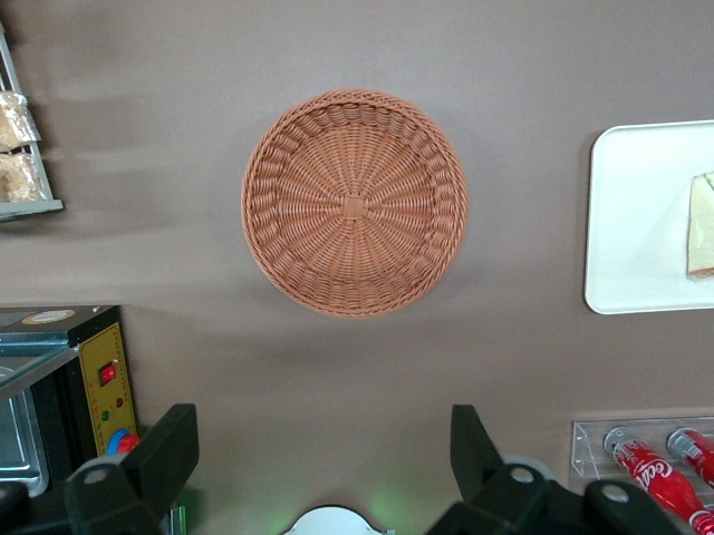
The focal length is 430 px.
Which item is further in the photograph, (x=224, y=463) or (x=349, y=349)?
(x=224, y=463)

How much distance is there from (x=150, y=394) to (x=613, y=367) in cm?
72.1

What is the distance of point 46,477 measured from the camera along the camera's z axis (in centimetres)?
54.7

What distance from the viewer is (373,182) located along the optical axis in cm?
59.0

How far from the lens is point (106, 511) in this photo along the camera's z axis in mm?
91

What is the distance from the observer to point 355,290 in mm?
612

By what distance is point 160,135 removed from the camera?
0.594m

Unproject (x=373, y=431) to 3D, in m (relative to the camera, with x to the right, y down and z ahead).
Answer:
(0.021, 0.253, 0.688)

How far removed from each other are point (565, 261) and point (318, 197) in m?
0.366

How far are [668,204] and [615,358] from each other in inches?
9.33

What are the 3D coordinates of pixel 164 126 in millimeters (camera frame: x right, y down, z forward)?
(-269, -202, 592)

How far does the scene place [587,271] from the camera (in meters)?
0.625

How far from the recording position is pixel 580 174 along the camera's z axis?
0.598 metres

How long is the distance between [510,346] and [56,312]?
0.666m

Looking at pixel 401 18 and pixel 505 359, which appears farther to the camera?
pixel 505 359

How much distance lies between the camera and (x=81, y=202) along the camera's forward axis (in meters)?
0.616

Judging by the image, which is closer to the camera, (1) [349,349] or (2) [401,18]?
(2) [401,18]

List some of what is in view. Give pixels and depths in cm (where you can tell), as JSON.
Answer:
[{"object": "sandwich", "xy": [703, 225]}, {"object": "basket", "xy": [354, 204], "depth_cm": 59.6}, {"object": "tray", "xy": [640, 223], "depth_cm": 61.0}]
